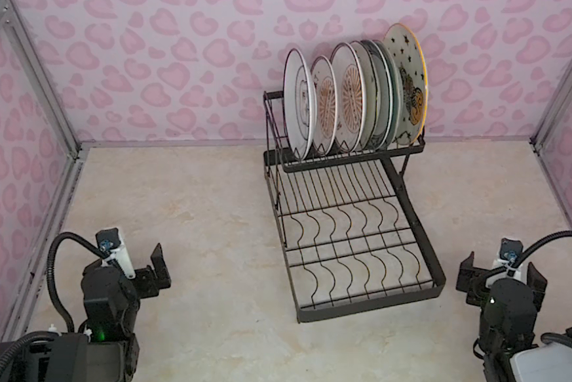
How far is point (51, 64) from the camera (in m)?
1.084
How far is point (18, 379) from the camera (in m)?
0.506
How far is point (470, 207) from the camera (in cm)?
110.5
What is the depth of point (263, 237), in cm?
105.3
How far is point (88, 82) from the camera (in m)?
1.126
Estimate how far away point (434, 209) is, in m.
1.099
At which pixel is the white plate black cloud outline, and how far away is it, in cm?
(295, 109), 94.7 cm
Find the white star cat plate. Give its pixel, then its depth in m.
(415, 101), 0.868 m
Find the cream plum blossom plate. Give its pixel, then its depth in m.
(368, 133), 0.837 m
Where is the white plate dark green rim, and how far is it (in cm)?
(384, 128), 84.0 cm
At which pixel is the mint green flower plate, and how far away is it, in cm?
(386, 130), 84.1 cm
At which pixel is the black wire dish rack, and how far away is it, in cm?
(356, 237), 103.0 cm
